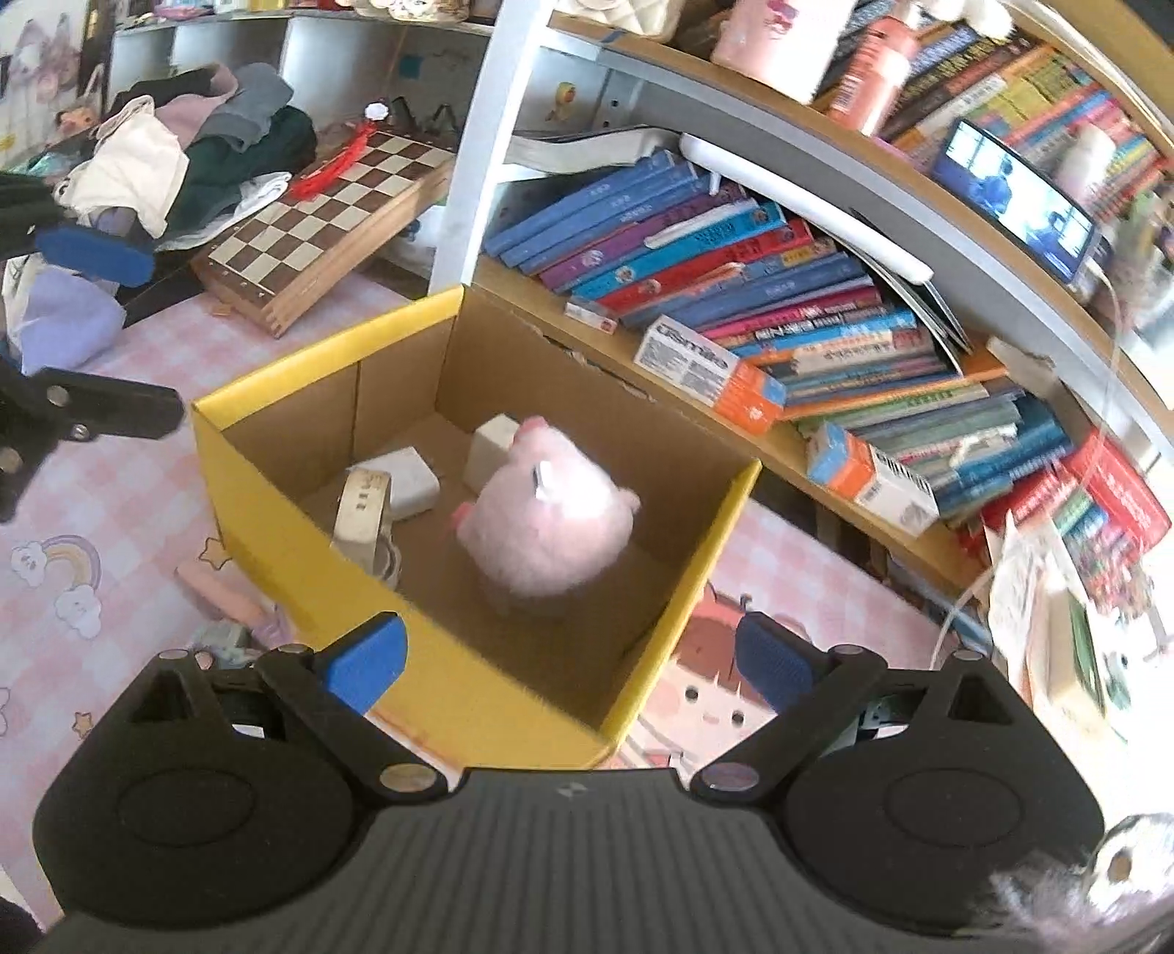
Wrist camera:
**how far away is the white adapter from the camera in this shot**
34.7 centimeters

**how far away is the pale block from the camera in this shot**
36.0 centimeters

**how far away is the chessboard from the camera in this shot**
44.9 centimeters

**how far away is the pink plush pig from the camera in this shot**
24.7 centimeters

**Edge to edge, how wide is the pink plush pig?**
7.4 centimeters

